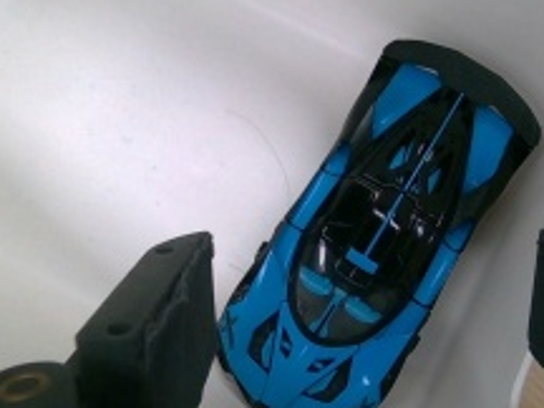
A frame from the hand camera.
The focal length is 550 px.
Of the bin wall @ [46, 117] and the car @ [379, 240], which lies nearer to the camera? -> The car
how far is the bin wall @ [46, 117] from pixel [205, 6] in real life
Answer in centimetres. -> 8.4 centimetres
Under 11 centimetres from the camera, pixel [431, 368]? -> Nope
How far from the camera would you say pixel [205, 6] is, in centimetres? -> 24.9 centimetres
Is pixel [376, 285] nearer to the point the photo was taken from than pixel [28, 139]? -> Yep
Depth reading at pixel [212, 102], in centimetres? -> 24.2 centimetres
What's the distance to pixel [520, 235] from the camera position, in centimetres? -> 20.0 centimetres
How far off is pixel [512, 232] from whoever took this picture, in centimetres? -> 20.6 centimetres
